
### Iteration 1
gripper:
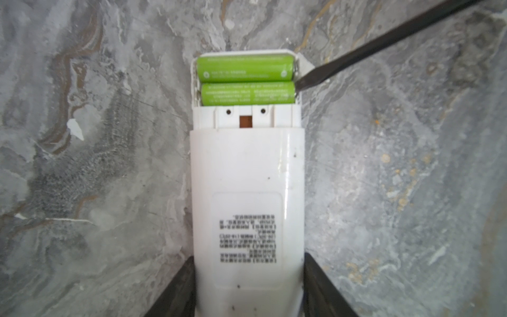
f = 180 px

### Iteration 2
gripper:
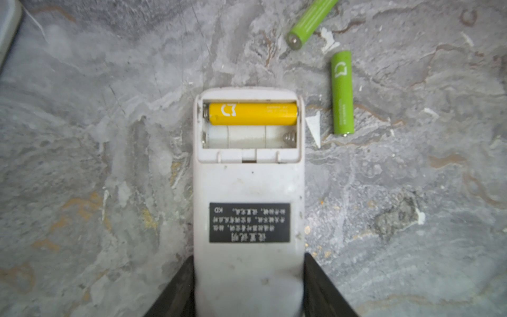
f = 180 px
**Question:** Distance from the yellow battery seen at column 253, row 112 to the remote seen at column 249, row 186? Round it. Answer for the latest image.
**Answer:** About 0.03 metres.

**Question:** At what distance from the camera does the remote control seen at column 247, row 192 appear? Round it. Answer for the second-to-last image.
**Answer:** 0.08 metres from the camera.

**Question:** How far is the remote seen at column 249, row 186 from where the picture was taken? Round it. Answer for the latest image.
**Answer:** Roughly 0.08 metres from the viewpoint.

